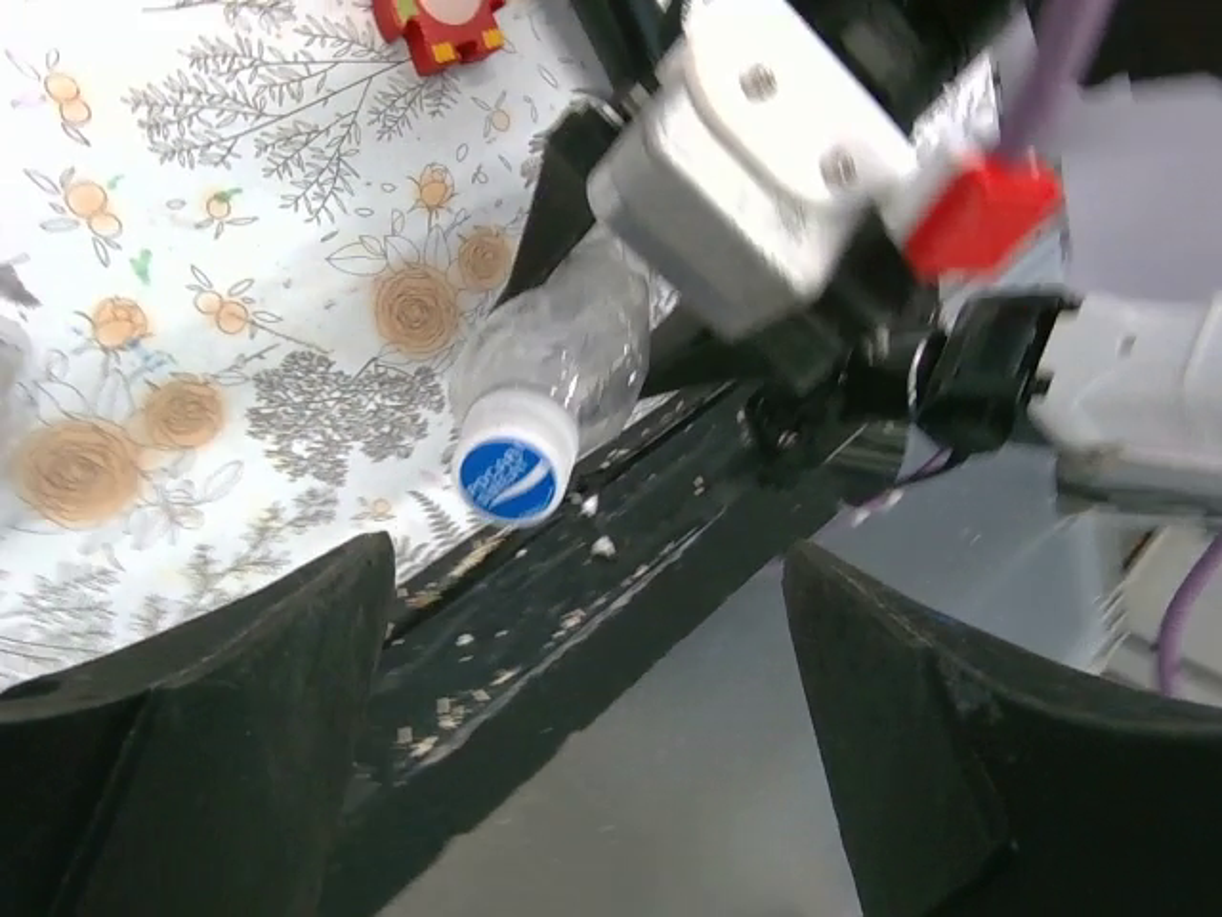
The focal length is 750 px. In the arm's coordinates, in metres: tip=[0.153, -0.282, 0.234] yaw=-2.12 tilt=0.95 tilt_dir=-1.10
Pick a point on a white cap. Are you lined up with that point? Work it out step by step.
White cap: pixel (516, 457)
Spot straight below the gripper: (475, 518)
Gap right in the image ≈ 0.005 m
Gap up in the image ≈ 0.016 m
Image right, in the arm's axes = (cos(yaw), sin(yaw)) = (cos(-2.12), sin(-2.12)) = (-0.522, -0.853)
Image up, in the arm's axes = (-sin(yaw), cos(yaw)) = (0.853, -0.522)
Move = gap right · image right + gap up · image up = 0.005 · (-0.522, -0.853) + 0.016 · (0.853, -0.522) = (0.011, -0.013) m
New position = tip + move = (0.153, -0.282) + (0.011, -0.013) = (0.164, -0.295) m
Length of the move = √(0.011² + (-0.013)²) = 0.017 m
Lined up (within 0.02 m)? 0.017 < 0.02, so yes
